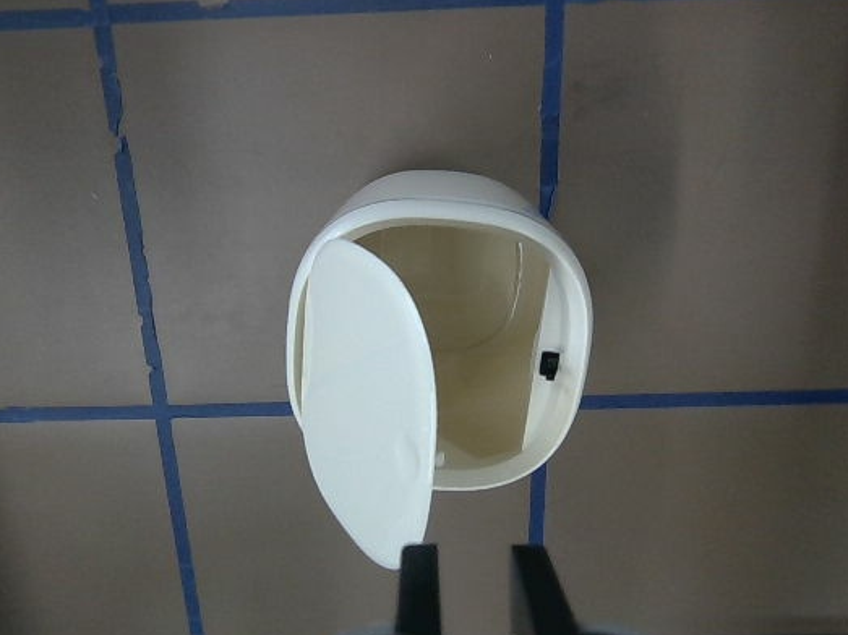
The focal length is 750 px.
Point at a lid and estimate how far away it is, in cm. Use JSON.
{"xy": [367, 386], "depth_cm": 26.7}
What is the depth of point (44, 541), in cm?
51.9
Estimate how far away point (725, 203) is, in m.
0.429
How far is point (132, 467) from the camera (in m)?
0.497
